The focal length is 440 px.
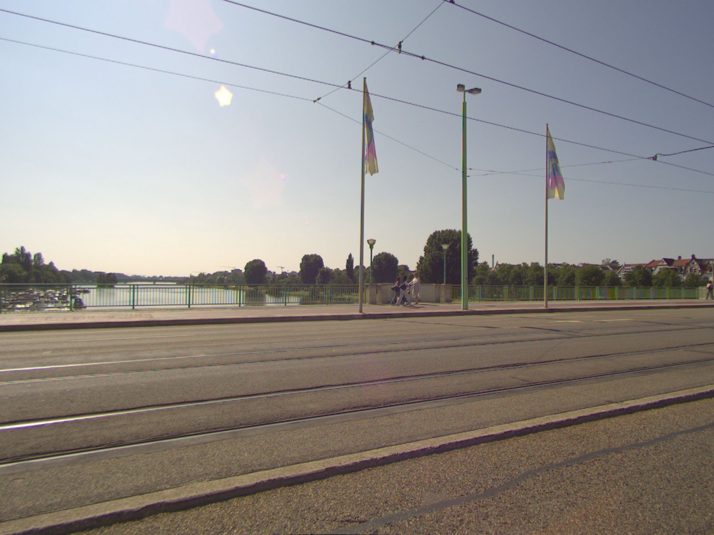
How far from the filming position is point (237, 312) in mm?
16199

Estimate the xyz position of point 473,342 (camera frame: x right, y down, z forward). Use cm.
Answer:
(244, 152, 938)

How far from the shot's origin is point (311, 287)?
23.1 metres

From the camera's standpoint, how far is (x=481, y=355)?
25.8 feet

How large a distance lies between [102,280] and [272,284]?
7.61m

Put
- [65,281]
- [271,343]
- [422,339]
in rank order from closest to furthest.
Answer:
[271,343] → [422,339] → [65,281]

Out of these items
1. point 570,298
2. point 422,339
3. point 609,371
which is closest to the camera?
point 609,371

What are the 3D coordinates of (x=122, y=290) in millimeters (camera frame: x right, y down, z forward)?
(-10178, 939, 18545)

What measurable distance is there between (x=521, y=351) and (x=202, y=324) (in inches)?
375

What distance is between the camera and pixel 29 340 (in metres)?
9.63

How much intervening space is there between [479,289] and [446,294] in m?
3.04

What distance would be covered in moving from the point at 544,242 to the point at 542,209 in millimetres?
1767

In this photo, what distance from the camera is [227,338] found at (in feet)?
34.3

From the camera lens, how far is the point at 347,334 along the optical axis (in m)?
10.1

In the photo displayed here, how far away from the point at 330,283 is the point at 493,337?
14.1m

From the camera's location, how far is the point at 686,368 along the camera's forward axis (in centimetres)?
706

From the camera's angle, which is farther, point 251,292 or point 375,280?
point 375,280

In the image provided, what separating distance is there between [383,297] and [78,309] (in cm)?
1501

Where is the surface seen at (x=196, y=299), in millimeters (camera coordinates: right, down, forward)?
(-7516, 1460, 20142)

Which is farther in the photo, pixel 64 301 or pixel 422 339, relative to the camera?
pixel 64 301

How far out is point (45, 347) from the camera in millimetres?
8620

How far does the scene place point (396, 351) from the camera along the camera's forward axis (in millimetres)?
8172

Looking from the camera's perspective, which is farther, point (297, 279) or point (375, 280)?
point (375, 280)
